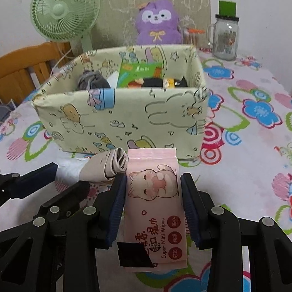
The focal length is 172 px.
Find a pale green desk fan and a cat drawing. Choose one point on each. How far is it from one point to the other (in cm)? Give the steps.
Pale green desk fan: pixel (65, 12), depth ≈ 31.8 cm
Cat drawing: pixel (154, 194), depth ≈ 11.2 cm
Offset in the image plane ≈ 42.5 cm
Depth offset = 31.8 - 11.2 = 20.6 cm
Total distance = sqrt(offset in the image plane^2 + depth offset^2) = sqrt(42.5^2 + 20.6^2) = 47.2 cm
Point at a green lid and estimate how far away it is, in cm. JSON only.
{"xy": [227, 9], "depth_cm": 35.1}
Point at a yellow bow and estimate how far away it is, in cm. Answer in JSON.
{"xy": [157, 34], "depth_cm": 43.9}
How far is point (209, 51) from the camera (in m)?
0.520
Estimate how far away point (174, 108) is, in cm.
15.0
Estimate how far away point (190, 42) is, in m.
0.487
